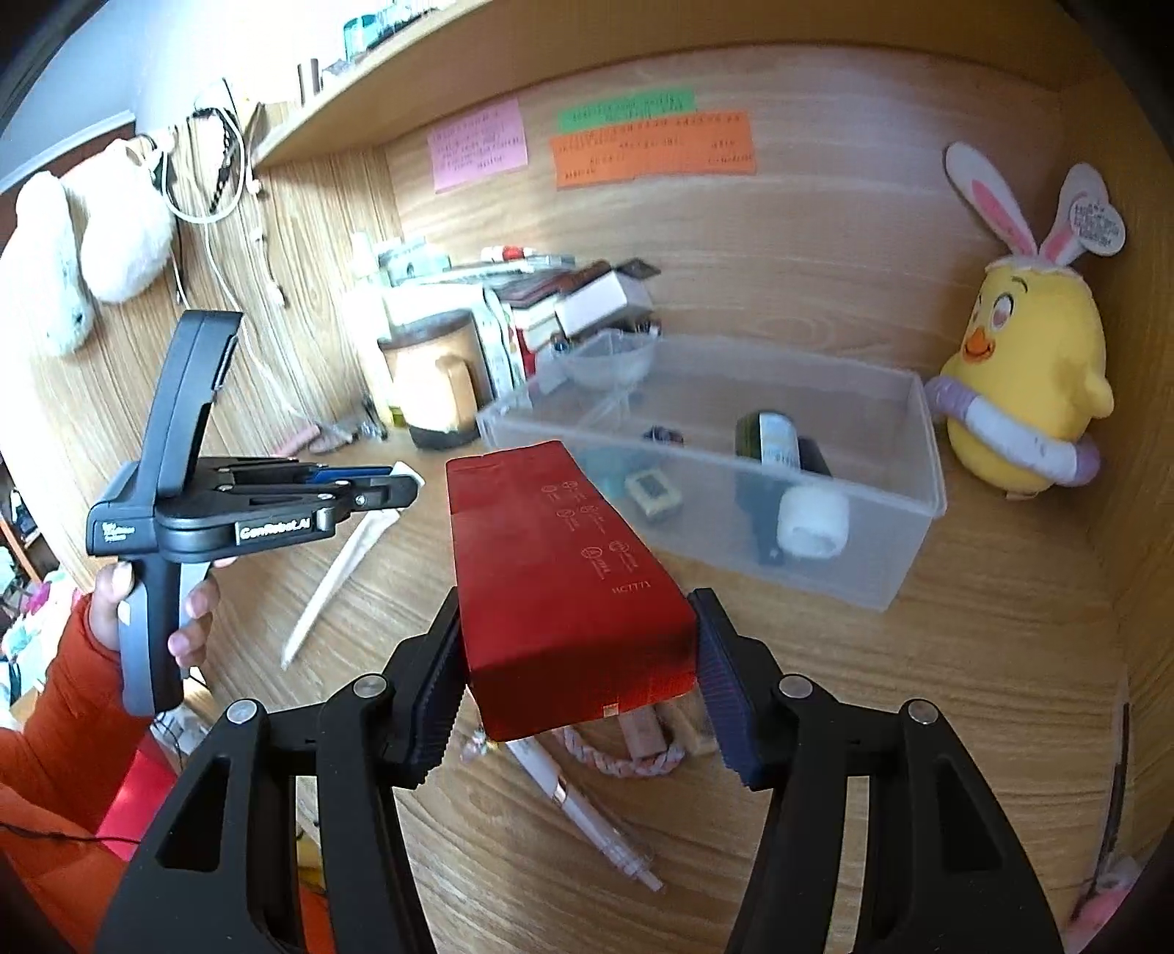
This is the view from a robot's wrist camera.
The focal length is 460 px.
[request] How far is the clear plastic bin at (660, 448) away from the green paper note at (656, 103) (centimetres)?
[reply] They're about 35 centimetres apart.
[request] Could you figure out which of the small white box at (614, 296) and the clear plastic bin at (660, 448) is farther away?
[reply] It's the small white box.
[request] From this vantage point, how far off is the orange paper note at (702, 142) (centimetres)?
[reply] 32 centimetres.
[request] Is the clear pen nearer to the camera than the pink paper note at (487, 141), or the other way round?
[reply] The clear pen.
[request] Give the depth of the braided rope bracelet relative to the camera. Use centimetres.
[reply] Approximately 15 centimetres.
